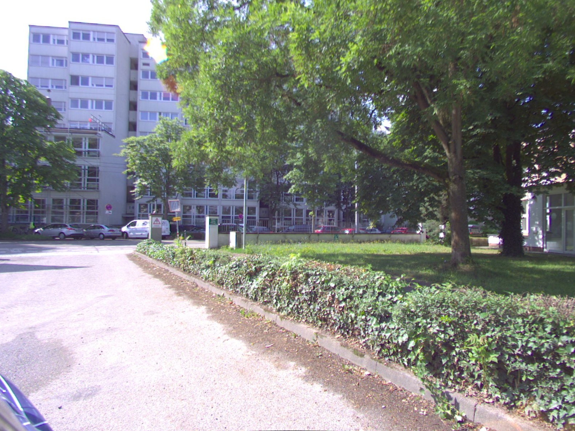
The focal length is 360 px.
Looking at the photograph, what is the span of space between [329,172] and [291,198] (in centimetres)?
4078

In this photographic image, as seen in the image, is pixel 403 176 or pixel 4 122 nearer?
pixel 403 176

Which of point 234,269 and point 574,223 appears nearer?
point 234,269

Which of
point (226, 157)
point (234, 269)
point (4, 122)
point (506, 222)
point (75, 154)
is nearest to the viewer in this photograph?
point (234, 269)

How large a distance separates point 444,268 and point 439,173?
16.4ft

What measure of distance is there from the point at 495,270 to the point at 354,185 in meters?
39.9

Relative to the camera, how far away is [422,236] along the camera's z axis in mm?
28871

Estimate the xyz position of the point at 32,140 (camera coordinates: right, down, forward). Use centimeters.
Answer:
(-2045, -584, 2919)

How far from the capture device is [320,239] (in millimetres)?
23317

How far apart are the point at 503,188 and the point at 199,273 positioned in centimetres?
1143

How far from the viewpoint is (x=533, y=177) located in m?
15.0

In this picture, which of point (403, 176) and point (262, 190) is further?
point (262, 190)

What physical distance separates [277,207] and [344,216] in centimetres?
2013

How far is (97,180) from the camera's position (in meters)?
48.5

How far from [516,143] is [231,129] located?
17332 millimetres

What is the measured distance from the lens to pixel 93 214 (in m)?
41.0

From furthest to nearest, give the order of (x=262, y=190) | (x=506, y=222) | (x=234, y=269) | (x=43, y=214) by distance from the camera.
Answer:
1. (x=262, y=190)
2. (x=43, y=214)
3. (x=506, y=222)
4. (x=234, y=269)

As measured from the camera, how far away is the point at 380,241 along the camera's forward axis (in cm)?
2323

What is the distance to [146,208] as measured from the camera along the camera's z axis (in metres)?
51.5

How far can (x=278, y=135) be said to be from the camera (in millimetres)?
6094

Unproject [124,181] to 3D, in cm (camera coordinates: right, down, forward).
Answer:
(-2135, -431, 4757)

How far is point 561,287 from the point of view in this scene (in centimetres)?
693

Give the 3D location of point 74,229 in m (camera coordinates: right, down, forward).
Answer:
(-18.93, 1.23, 32.25)
